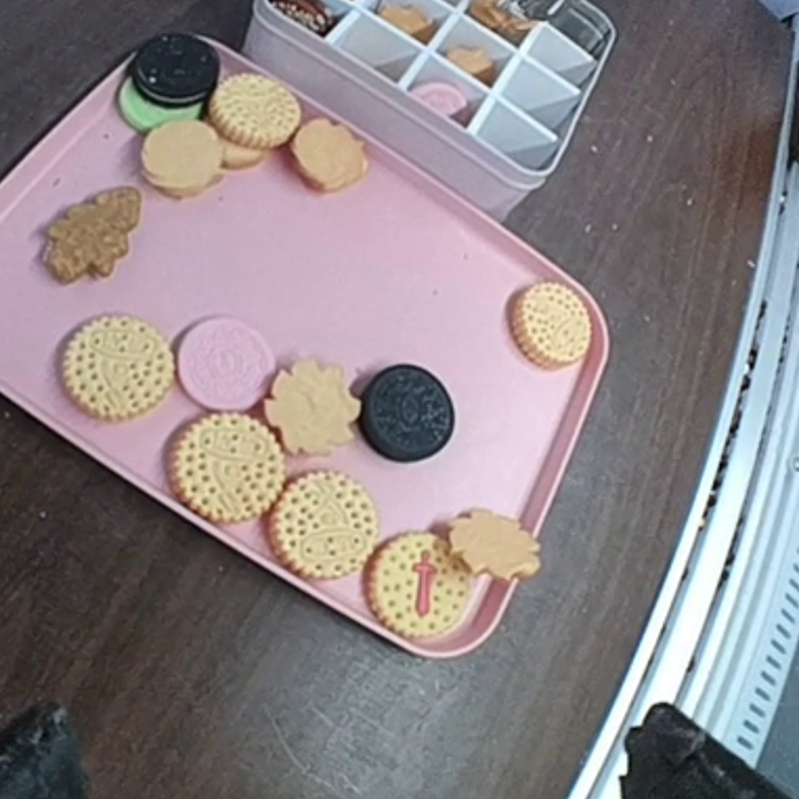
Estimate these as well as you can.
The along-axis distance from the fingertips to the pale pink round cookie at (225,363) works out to 22.5 centimeters.
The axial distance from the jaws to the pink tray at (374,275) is 28.2 centimeters.
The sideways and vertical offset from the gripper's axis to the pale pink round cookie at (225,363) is 5.8 centimeters to the left and 3.3 centimeters down.
